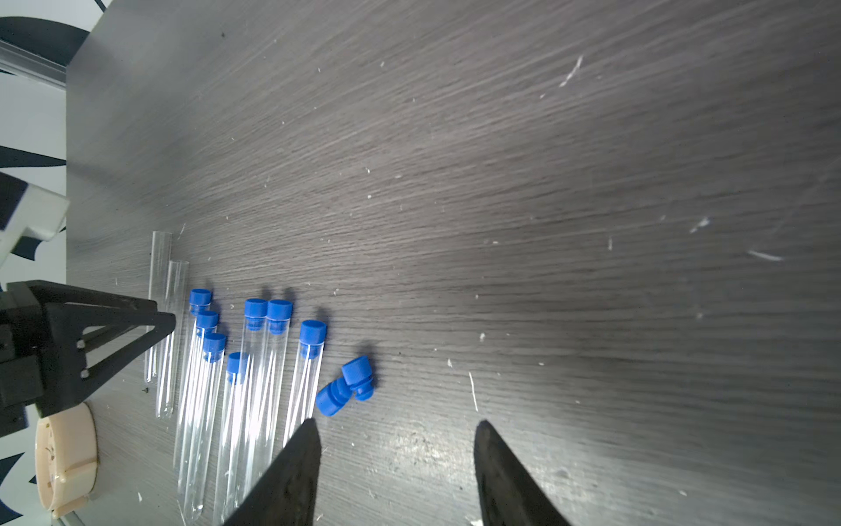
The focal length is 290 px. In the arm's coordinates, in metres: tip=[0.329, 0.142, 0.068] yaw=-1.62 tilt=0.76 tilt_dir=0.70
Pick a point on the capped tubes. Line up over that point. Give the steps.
Capped tubes: at (309, 368)
Going straight down, the gripper lands at: (470, 385)
Offset right in the image ≈ -0.114 m
Offset up in the image ≈ -0.008 m (measured parallel to the ground, though from here the point appears above the landing spot)
Image right, in the arm's axes = (cos(yaw), sin(yaw)) = (cos(-1.62), sin(-1.62)) = (-0.049, -0.999)
Image up, in the arm's axes = (-sin(yaw), cos(yaw)) = (0.999, -0.049)
Move = offset right × image right + offset up × image up = -0.114 × (-0.049, -0.999) + (-0.008) × (0.999, -0.049) = (-0.002, 0.114) m
Goal = tip + move = (0.329, 0.142) + (-0.002, 0.114) = (0.327, 0.256) m
Length of the move = √((-0.002)² + 0.114²) = 0.114 m
Lined up before the move (within 0.02 m)? 0.114 ≥ 0.02, so no
